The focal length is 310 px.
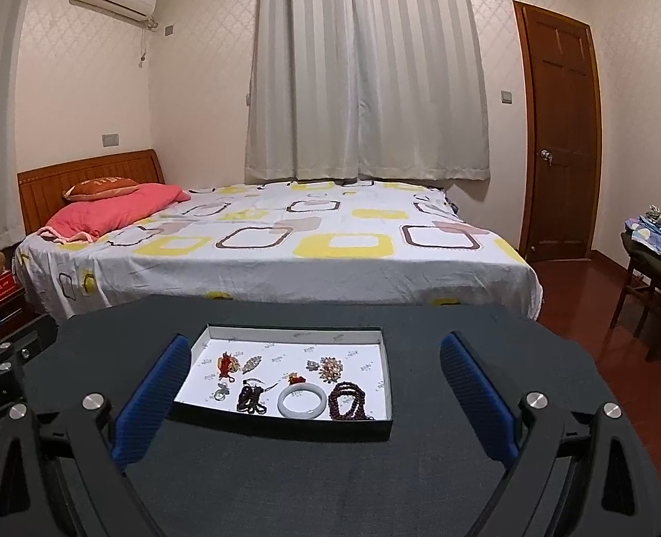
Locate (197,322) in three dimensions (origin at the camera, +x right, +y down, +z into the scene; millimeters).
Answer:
(-291, 122, 634)

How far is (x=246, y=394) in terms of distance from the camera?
1.358 ft

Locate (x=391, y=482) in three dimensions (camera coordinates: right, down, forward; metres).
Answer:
(0.071, 0.243, 0.286)

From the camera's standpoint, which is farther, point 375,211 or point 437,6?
point 437,6

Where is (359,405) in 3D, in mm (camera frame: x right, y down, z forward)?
(42, 189, 399)

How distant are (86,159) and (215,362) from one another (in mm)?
1865

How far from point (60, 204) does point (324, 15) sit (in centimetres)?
201.3

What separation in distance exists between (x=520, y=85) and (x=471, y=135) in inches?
23.88

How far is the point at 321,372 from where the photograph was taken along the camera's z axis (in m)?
0.471

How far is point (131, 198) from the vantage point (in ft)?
4.504

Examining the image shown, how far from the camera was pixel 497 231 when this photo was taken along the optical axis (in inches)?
80.27

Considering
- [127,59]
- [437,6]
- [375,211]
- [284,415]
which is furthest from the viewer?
[127,59]

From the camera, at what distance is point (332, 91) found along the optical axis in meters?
1.757

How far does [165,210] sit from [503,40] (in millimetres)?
2503

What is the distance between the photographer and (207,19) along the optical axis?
5.414ft

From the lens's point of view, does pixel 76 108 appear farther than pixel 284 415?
Yes

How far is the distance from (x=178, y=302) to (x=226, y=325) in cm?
26.5

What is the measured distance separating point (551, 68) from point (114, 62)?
125.84 inches

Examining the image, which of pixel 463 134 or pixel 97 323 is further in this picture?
pixel 463 134

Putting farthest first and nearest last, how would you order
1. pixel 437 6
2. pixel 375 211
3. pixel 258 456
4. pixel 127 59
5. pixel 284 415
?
pixel 127 59 > pixel 437 6 > pixel 375 211 > pixel 284 415 > pixel 258 456

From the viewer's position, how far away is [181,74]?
1840mm

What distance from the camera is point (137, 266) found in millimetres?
814

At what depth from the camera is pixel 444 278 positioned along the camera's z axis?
0.696 metres
